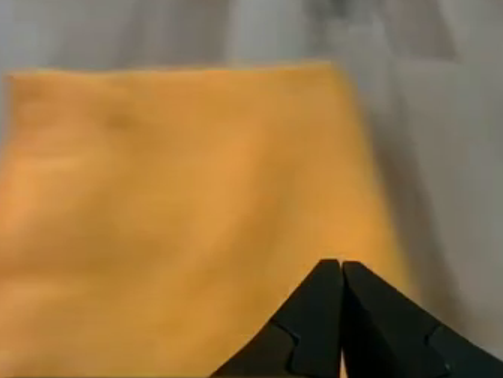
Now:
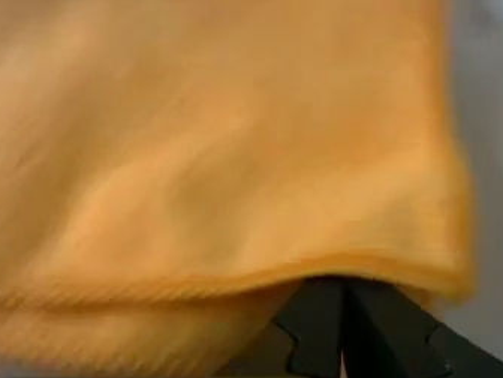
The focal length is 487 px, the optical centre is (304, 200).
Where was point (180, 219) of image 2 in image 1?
hidden
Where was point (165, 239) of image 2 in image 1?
hidden
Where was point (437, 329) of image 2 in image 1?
on the gripper
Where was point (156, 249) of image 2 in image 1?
hidden
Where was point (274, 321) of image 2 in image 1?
on the gripper
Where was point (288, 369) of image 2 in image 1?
on the gripper
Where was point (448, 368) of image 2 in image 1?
on the gripper
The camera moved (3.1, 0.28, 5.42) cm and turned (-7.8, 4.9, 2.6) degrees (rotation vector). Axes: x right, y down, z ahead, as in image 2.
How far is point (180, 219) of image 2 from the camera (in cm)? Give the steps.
Same point in image 1: hidden, so can't triangulate
Depth ≈ 11.9 cm
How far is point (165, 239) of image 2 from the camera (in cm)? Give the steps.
Same point in image 1: hidden, so can't triangulate
Depth ≈ 11.6 cm
